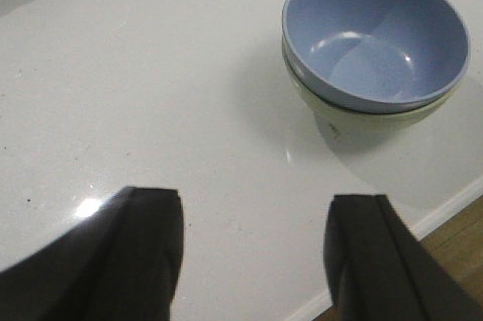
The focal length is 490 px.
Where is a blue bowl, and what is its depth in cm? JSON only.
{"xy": [375, 41], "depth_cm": 41.3}
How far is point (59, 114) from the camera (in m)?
0.418
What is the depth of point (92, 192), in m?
0.374
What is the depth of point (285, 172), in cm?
37.3
